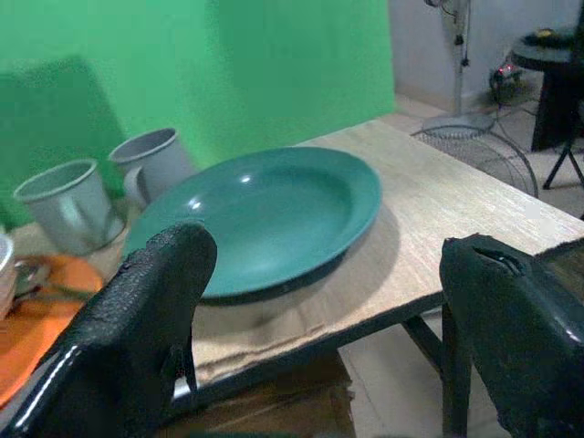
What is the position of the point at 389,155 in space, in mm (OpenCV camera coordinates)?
(113, -76, 444)

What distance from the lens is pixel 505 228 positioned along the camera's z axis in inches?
11.61

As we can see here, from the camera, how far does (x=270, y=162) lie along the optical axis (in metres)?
0.42

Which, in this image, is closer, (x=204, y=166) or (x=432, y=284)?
(x=432, y=284)

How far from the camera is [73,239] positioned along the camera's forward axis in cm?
38.3

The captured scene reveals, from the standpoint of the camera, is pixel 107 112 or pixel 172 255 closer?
pixel 172 255

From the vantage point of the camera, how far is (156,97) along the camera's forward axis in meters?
0.47

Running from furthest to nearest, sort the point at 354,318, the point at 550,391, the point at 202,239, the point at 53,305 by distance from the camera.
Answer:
the point at 53,305 → the point at 354,318 → the point at 202,239 → the point at 550,391

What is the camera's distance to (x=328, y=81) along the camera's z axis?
20.19 inches

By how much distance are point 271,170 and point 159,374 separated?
0.36 metres

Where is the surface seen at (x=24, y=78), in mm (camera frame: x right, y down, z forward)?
(-310, -162, 426)

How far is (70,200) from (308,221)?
237mm

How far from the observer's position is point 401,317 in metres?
0.26

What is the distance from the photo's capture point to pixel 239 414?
0.45 m

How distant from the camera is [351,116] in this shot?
0.55m

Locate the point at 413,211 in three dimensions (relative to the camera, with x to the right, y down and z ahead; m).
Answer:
(0.108, -0.007, 0.339)

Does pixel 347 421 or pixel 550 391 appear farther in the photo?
pixel 347 421

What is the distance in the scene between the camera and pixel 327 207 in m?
0.35

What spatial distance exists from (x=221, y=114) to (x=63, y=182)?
0.21 metres

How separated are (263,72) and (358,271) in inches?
12.46

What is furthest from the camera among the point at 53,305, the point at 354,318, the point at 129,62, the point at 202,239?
the point at 129,62

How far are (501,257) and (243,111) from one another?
464mm

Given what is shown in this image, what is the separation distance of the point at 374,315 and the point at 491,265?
0.597ft
